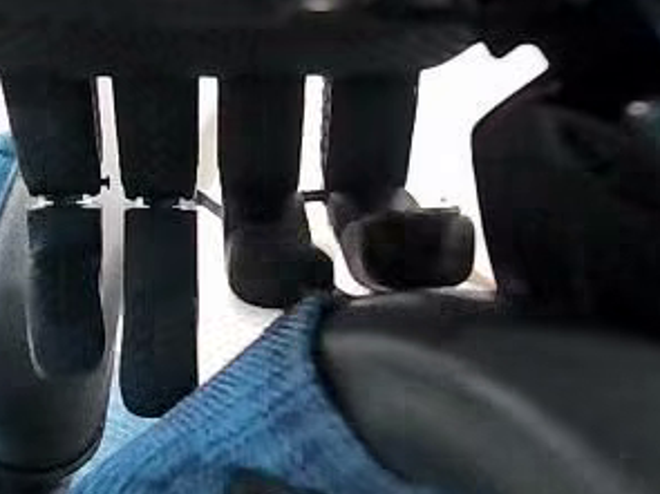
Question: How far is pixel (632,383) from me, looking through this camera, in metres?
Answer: Depth: 0.070 m.

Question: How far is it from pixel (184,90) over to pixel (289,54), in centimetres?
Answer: Roughly 3.8 cm.

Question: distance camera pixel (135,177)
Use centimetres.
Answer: Close to 12.2 cm.

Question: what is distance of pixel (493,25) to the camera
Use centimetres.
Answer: Pixel (493,25) sits about 7.1 cm away.

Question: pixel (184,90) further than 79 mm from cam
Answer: yes

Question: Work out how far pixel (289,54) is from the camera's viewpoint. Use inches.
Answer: About 3.1 in.

